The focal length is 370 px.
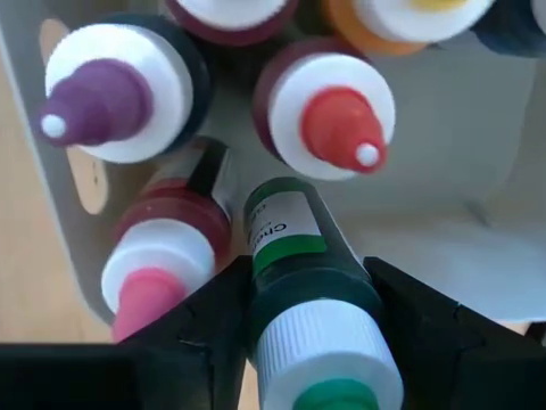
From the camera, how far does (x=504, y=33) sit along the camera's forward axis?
9.8 centimetres

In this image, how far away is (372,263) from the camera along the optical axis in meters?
0.099

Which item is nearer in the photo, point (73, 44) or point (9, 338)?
point (73, 44)

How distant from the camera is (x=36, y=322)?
0.212 meters

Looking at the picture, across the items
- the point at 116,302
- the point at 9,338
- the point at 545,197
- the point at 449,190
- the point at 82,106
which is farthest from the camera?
the point at 9,338

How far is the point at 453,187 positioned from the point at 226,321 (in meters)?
0.165

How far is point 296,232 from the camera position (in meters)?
0.097

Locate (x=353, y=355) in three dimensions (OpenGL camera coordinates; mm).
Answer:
(14, -27, -64)

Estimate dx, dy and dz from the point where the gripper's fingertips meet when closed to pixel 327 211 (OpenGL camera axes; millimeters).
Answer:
(7, 18, -9)

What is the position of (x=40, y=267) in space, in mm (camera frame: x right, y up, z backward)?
(-127, -34, -199)

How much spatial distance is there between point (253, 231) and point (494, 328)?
0.229ft

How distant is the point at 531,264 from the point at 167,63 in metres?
0.154

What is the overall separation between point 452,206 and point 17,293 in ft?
0.801

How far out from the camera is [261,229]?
109 millimetres

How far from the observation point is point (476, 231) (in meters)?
0.179

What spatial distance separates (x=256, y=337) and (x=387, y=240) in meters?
0.119

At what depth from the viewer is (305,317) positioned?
0.237 ft

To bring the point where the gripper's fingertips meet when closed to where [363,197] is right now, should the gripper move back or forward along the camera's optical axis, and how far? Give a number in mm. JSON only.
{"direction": "forward", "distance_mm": 84}

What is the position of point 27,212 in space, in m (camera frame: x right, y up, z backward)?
(-0.125, -0.004, -0.187)

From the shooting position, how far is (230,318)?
71 millimetres

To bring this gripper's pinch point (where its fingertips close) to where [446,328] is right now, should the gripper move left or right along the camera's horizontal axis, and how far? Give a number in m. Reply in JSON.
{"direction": "right", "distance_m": 0.020}

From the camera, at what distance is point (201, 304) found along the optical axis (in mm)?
73

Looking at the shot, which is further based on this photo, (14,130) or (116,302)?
(14,130)

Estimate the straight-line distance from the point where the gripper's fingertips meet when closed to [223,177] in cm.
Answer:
4.9

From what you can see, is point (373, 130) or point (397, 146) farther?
point (397, 146)

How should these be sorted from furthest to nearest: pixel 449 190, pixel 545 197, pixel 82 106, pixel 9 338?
pixel 9 338 > pixel 449 190 > pixel 545 197 > pixel 82 106

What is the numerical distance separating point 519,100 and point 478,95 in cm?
2.1
